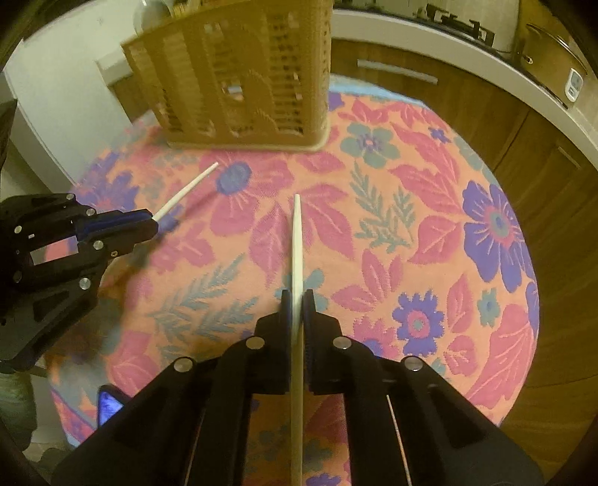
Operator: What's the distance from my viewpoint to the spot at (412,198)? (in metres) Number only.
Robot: 0.174
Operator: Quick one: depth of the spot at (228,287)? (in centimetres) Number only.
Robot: 14.9
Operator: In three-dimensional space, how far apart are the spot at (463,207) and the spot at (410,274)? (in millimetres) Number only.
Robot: 93
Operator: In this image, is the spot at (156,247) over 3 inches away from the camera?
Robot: Yep.
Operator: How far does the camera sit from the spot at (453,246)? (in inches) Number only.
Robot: 6.0
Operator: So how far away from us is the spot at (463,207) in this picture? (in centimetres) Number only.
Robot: 16.8
